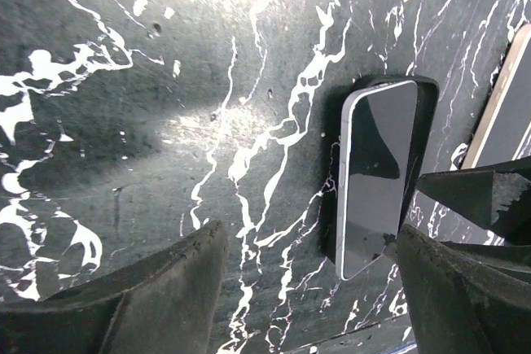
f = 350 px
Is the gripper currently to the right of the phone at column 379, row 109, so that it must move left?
no
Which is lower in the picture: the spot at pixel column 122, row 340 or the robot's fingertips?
the spot at pixel column 122, row 340
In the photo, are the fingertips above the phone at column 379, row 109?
no
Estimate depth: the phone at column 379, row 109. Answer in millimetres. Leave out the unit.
221
